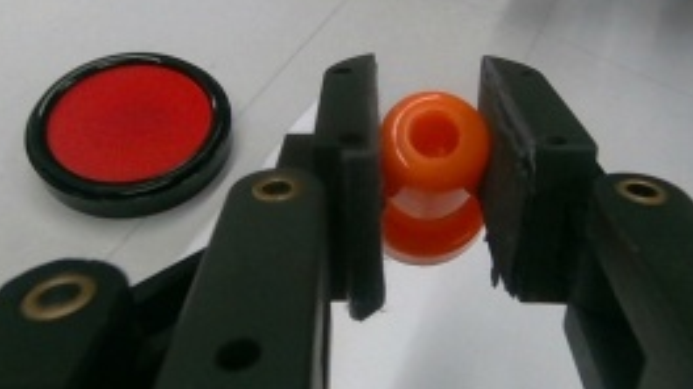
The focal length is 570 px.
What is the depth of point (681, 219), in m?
0.07
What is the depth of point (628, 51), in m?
0.29
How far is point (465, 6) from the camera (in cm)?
29.2
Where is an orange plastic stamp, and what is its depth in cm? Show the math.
Pixel: (431, 127)
Endpoints: (435, 93), (435, 261)
Apparent size = 261 - 93 = 168 px
True size ≈ 3.0 cm
Depth = focal length * true size / apparent size = 570 * 3.0 / 168 = 10.2 cm
